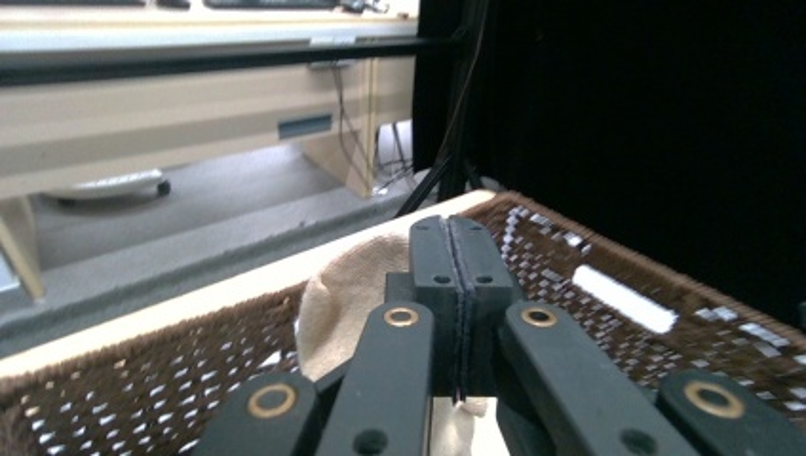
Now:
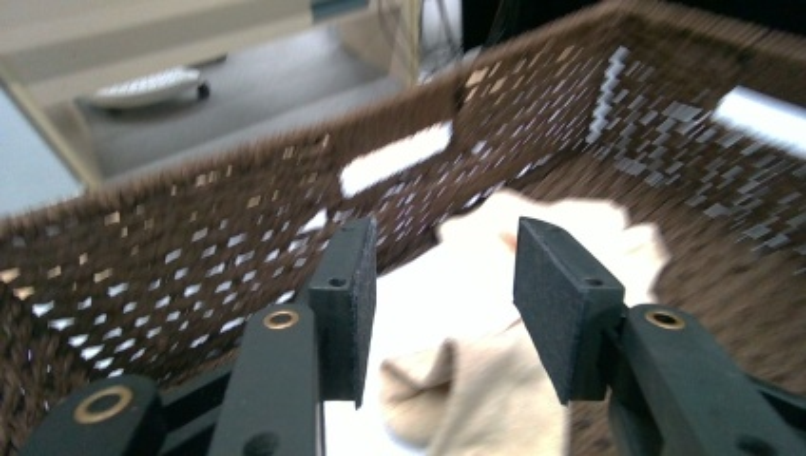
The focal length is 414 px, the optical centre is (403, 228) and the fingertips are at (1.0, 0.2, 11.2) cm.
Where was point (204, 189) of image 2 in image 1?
[192, 339]
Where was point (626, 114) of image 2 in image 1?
[518, 271]
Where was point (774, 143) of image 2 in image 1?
[609, 306]
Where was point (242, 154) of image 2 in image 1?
[224, 314]
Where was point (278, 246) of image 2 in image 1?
[240, 379]
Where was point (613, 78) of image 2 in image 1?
[507, 244]
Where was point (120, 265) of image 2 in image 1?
[115, 399]
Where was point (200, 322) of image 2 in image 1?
[166, 443]
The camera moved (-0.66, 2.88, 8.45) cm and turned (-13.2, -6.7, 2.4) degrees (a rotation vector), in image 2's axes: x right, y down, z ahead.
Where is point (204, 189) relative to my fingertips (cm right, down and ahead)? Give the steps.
In image 1: (192, 339)
Lens distortion: small
Corrected for the turn = (192, 339) rotated by (13.2, 6.7, -2.4) degrees = (258, 245)
Parallax in y = 245 − 189 = 56 px
Pixels from centre = 245 − 228 = 17 px
Depth = (focal length × move down − pixels from centre × move ahead) / parallax = (414 × 2.88 − 17 × 8.45) / 56 = (1192.32 − 143.65) / 56 = 1048.67 / 56 = 18.7 cm
Right of the camera = (x − centre x) × depth / focal length = (204 − 403) × 18.7 / 414 = -9.0 cm
Down from the camera = (y − centre y) × depth / focal length = (189 − 228) × 18.7 / 414 = -1.8 cm
Offset = (right, down, depth) − fingertips = (-9.0, -1.8, 18.7) − (1.0, 0.2, 11.2) = (-10.0, -2.0, 7.5) cm
Would the fingertips close on that exact spot? no
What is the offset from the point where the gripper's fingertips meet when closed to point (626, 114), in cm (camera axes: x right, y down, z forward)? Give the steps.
In image 1: (518, 271)
Lens distortion: small
Corrected for the turn = (518, 271) rotated by (13.2, 6.7, -2.4) degrees = (573, 169)
Parallax in y = 169 − 114 = 55 px
Pixels from centre = 169 − 228 = -59 px
Depth = (focal length × move down − pixels from centre × move ahead) / parallax = (414 × 2.88 − (-59) × 8.45) / 55 = (1192.32 − (-498.55)) / 55 = 1690.87 / 55 = 30.7 cm
Right of the camera ≈ 16.7 cm
Down from the camera ≈ -8.5 cm
Offset = (right, down, depth) − fingertips = (16.7, -8.5, 30.7) − (1.0, 0.2, 11.2) = (15.7, -8.7, 19.5) cm
Would the fingertips close on that exact spot? no
